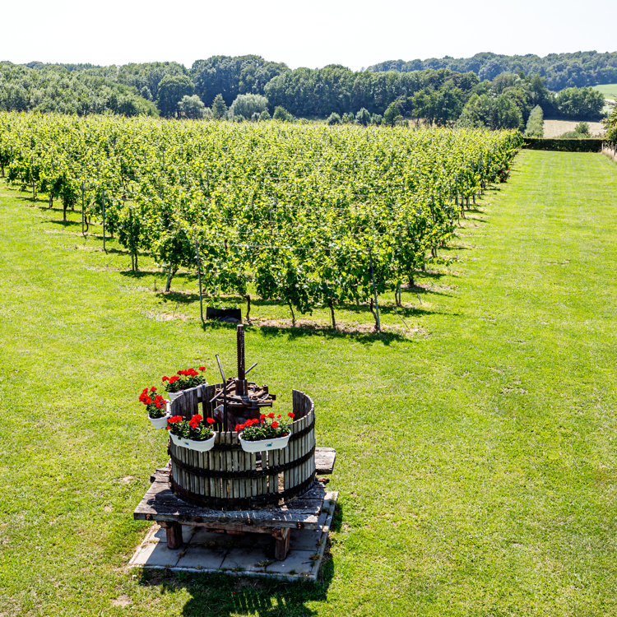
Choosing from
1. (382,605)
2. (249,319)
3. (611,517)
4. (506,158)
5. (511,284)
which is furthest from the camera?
(506,158)

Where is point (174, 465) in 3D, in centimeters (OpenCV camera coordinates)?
(-174, 205, 764)

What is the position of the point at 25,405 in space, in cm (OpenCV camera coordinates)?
(-551, 190, 1138)

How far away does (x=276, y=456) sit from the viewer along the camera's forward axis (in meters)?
7.33

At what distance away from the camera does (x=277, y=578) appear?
284 inches

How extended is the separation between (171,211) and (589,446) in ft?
51.6

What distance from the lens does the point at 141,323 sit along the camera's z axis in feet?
53.6

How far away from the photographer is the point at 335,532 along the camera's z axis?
8.27 meters

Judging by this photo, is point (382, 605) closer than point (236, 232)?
Yes

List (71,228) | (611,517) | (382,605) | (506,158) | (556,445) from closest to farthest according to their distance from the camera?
(382,605), (611,517), (556,445), (71,228), (506,158)

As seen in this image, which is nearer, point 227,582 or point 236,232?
point 227,582

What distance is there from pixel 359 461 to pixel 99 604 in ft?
15.3

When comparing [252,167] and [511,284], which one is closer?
[511,284]

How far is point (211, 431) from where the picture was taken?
7.09 m

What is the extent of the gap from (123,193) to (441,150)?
2538cm

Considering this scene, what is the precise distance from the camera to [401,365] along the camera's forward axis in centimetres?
1412

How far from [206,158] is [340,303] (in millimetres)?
20688

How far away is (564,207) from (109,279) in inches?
1262

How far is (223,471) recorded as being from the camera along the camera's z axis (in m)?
7.24

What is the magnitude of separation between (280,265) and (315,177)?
13.0 meters

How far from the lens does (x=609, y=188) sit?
48.8 metres

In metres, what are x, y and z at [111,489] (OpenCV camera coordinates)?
(-3.03, 2.79, 8.99)

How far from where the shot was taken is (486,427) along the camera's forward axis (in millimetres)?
11273
